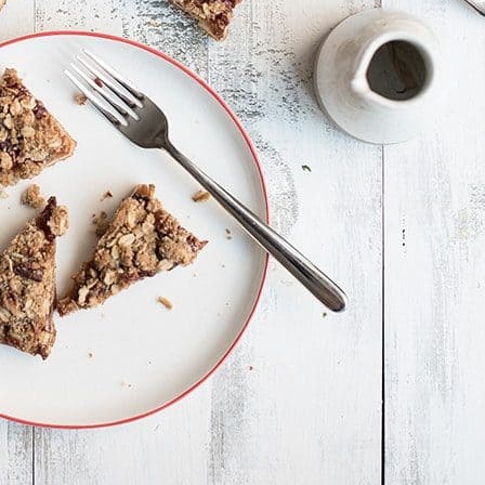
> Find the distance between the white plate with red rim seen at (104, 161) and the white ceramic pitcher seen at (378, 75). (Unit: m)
Best guess: 0.153 metres.
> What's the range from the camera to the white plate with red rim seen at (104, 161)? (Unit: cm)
The white plate with red rim seen at (104, 161) sits about 81.7 centimetres away.
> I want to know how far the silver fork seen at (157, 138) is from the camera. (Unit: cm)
It's about 80.9 centimetres away.
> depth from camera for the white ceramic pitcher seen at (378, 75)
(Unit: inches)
I'd say 31.1 inches.
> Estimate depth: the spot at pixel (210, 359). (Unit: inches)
The depth is 32.1 inches.
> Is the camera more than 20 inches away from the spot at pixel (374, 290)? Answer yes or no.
yes
